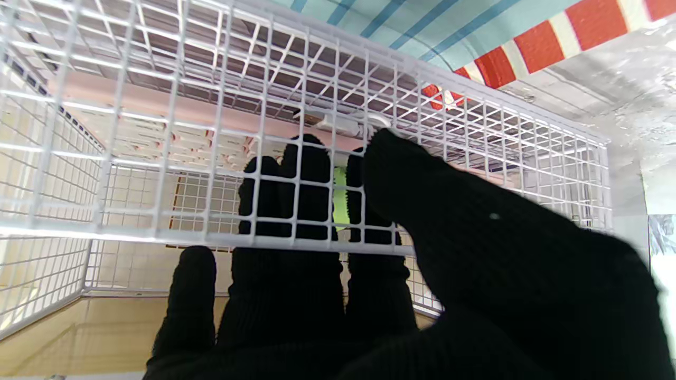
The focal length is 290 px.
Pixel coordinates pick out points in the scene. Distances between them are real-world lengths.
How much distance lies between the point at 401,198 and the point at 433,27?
0.455 feet

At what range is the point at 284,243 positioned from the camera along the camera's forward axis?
3.75 inches

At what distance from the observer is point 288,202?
4.09 inches

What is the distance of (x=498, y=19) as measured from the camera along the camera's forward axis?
0.153 meters

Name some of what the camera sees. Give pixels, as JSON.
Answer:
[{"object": "pink keyboard", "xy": [194, 111]}]

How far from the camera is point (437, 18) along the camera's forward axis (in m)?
0.156

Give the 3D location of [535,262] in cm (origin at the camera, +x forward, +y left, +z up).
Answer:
(4.8, -3.5, -1.2)

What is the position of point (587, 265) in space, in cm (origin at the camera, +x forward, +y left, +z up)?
(4.5, -4.1, -1.1)

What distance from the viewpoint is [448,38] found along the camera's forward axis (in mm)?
170

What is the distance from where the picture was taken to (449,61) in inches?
7.45

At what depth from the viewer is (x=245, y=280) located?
0.322ft

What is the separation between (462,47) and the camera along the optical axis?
17.6cm
